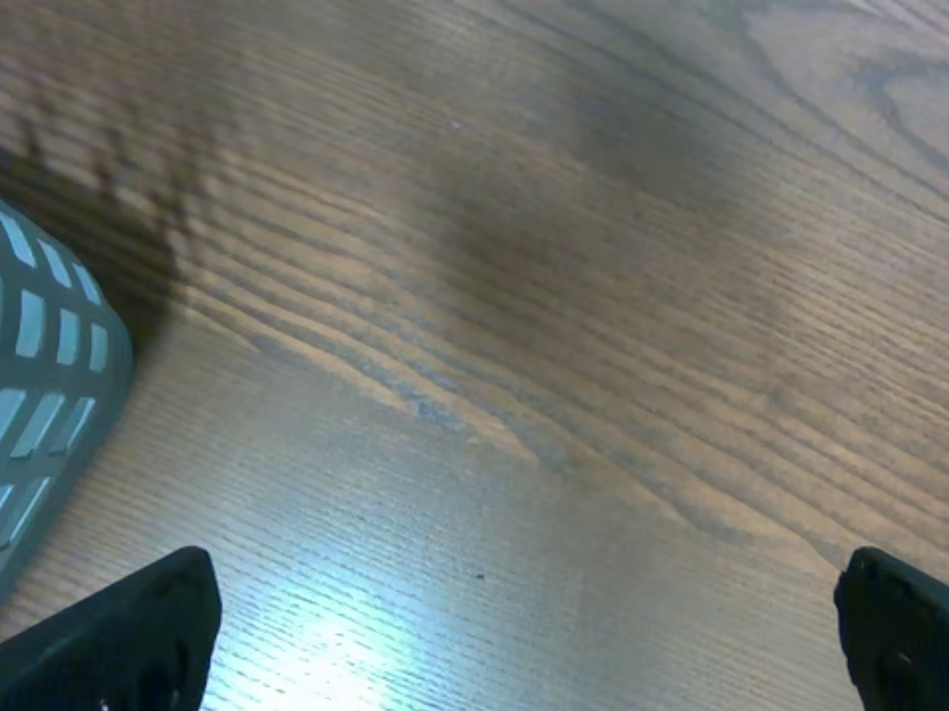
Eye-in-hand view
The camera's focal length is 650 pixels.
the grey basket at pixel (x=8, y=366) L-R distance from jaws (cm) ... 15 left
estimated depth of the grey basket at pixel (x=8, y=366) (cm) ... 18
